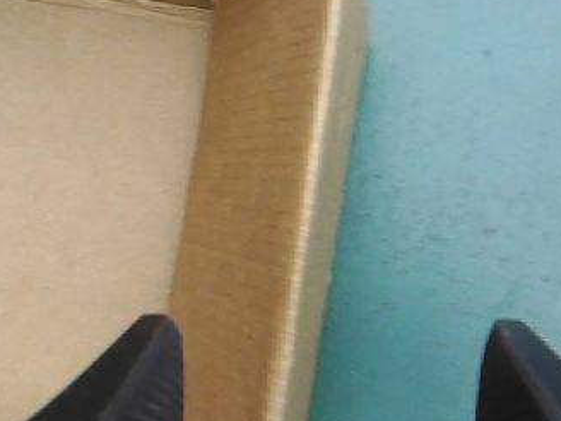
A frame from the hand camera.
[INFO] estimated depth of the box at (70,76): 13in.
[INFO] the box left/right of gripper: Left.
